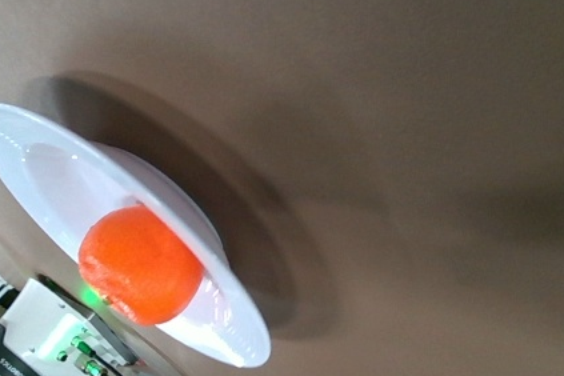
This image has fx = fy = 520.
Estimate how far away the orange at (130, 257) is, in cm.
29.8
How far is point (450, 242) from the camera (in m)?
0.183
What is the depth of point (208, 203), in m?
0.277
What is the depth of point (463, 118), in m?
0.142
